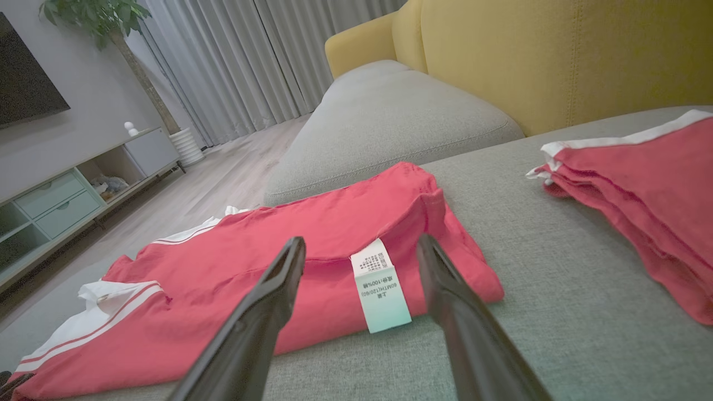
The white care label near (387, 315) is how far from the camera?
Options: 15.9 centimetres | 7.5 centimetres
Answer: 15.9 centimetres
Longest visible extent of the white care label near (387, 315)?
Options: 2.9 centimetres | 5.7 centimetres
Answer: 5.7 centimetres
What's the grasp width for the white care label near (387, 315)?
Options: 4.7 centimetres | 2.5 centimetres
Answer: 2.5 centimetres
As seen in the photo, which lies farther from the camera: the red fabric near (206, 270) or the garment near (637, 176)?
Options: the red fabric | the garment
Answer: the red fabric
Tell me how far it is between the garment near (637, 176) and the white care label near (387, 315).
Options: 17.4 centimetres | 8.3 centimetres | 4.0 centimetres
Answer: 17.4 centimetres
